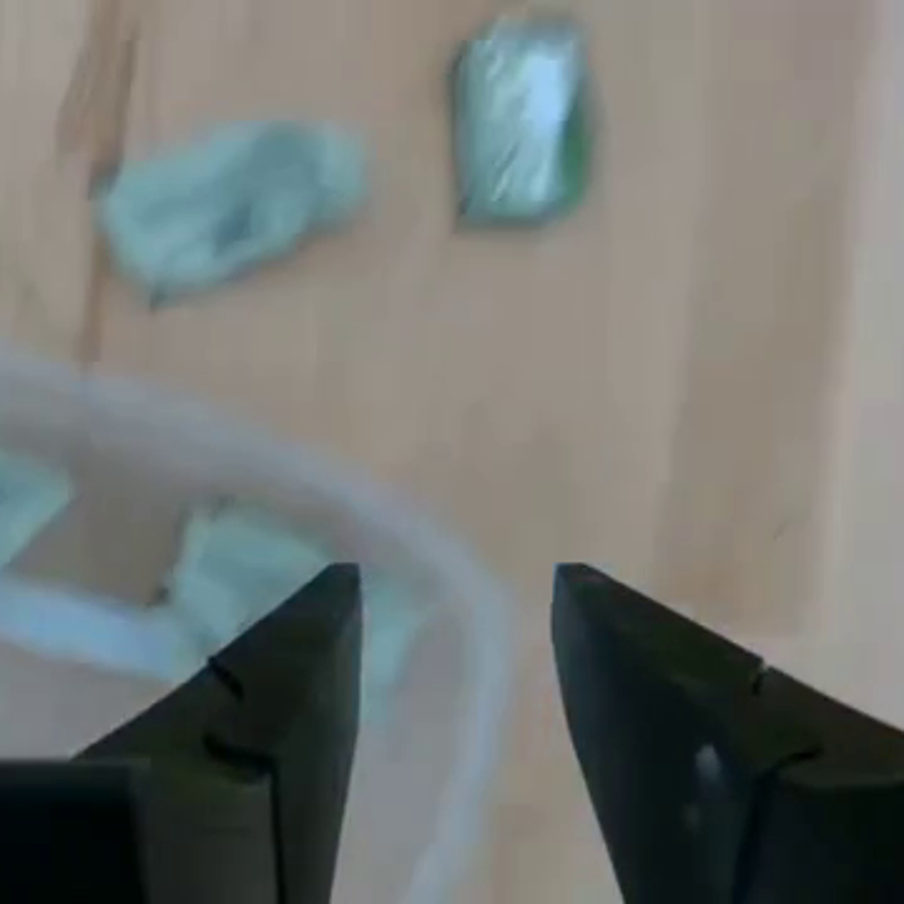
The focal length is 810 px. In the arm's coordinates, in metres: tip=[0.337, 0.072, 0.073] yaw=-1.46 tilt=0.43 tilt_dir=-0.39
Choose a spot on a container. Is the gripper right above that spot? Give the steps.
Container: pixel (71, 400)
Going straight down, the gripper lands at: (342, 535)
Gap right in the image ≈ -0.063 m
Gap up in the image ≈ 0.031 m
Image right, in the arm's axes = (cos(yaw), sin(yaw)) = (cos(-1.46), sin(-1.46)) = (0.111, -0.994)
Image up, in the arm's axes = (-sin(yaw), cos(yaw)) = (0.994, 0.111)
Move = gap right · image right + gap up · image up = -0.063 · (0.111, -0.994) + 0.031 · (0.994, 0.111) = (0.024, 0.066) m
Goal = tip + move = (0.337, 0.072) + (0.024, 0.066) = (0.361, 0.138) m
Distance to move = √(0.024² + 0.066²) = 0.070 m
Lined up (within 0.02 m)? 0.070 ≥ 0.02, so no
